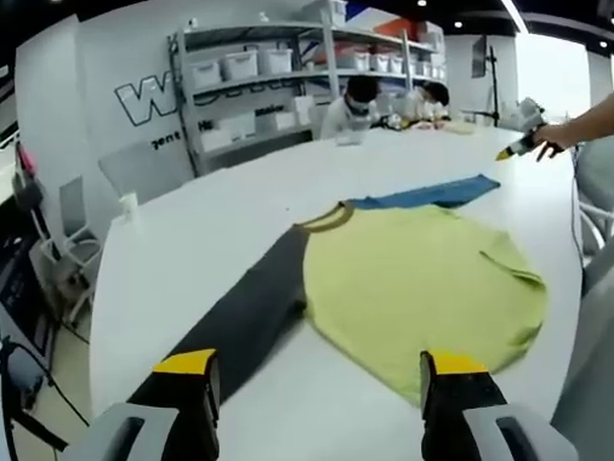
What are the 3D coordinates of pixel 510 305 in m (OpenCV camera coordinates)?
(0.255, 0.093, 0.240)

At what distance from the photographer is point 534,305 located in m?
0.226

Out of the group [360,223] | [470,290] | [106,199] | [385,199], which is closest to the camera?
[470,290]

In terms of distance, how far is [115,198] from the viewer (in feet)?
6.303

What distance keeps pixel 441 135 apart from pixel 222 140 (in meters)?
1.683

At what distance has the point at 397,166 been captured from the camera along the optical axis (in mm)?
754

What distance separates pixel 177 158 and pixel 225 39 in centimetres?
130.2

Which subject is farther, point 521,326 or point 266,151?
point 266,151

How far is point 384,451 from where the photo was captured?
0.146m

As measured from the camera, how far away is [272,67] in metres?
1.987

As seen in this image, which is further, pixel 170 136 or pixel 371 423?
pixel 170 136

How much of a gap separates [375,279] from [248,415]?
23.3cm

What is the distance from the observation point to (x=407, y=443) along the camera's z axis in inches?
5.79

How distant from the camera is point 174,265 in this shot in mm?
450

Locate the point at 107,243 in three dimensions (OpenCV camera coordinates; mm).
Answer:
(-612, 33, 613)

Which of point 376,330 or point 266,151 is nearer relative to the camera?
point 376,330

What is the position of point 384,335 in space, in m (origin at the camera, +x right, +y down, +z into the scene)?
(0.082, 0.113, 0.254)

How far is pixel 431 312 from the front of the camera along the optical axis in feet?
0.876

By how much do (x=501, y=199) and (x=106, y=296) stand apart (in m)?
0.894

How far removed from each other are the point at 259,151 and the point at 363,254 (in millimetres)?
2595

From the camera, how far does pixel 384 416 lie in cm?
17.6

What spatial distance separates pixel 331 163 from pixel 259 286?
0.629 metres

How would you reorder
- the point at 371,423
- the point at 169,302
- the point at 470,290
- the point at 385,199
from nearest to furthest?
1. the point at 371,423
2. the point at 470,290
3. the point at 169,302
4. the point at 385,199
